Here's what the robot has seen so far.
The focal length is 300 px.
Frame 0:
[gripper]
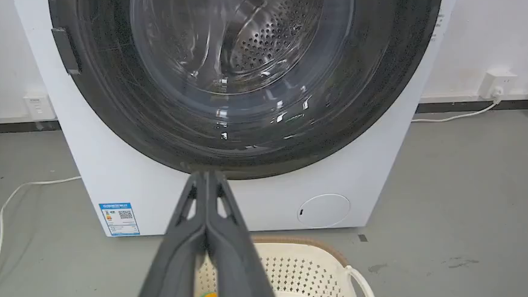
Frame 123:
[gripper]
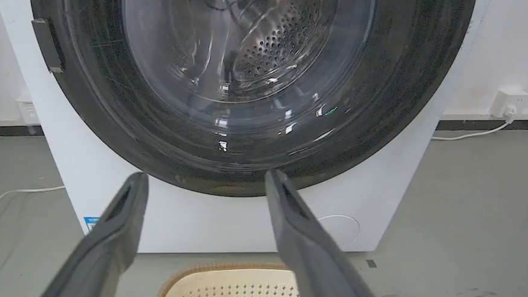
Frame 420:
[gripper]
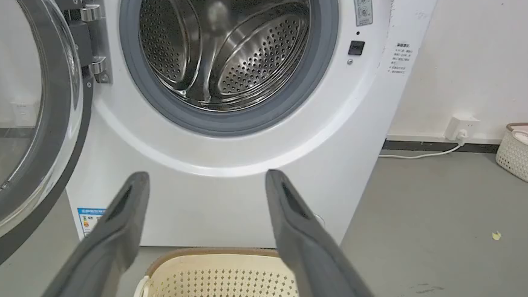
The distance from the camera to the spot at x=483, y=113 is 49.9 inches.
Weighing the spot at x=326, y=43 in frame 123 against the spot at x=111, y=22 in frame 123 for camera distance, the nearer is the spot at x=111, y=22 in frame 123.
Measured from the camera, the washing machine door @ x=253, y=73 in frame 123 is 17.5 inches away.
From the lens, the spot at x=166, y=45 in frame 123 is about 15.5 inches away.
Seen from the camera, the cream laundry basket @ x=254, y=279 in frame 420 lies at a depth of 21.4 inches.
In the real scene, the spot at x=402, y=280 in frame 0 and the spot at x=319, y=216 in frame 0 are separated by 8.2 inches, point to point.
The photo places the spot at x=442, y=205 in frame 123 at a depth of 33.3 inches.
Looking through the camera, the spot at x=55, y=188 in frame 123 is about 29.9 inches away.
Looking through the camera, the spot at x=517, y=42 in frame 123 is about 40.2 inches away.
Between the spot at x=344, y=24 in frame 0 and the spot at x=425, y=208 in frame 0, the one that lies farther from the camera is the spot at x=425, y=208 in frame 0.
